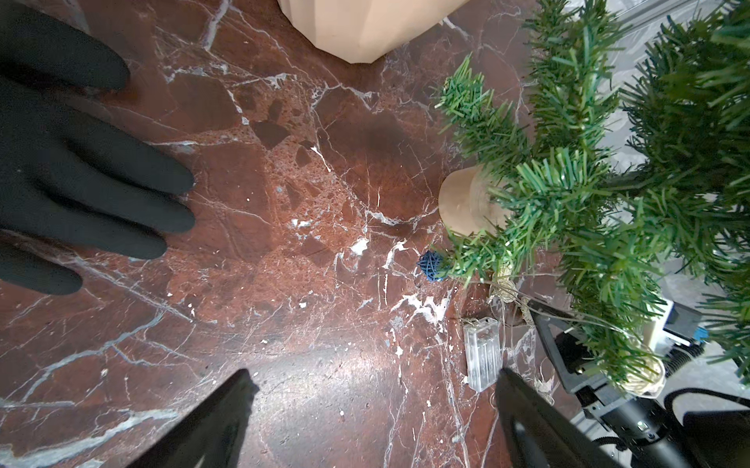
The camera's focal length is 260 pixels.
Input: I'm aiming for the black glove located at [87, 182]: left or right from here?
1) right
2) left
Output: 2) left
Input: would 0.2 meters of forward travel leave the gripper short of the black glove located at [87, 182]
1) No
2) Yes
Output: 1) No
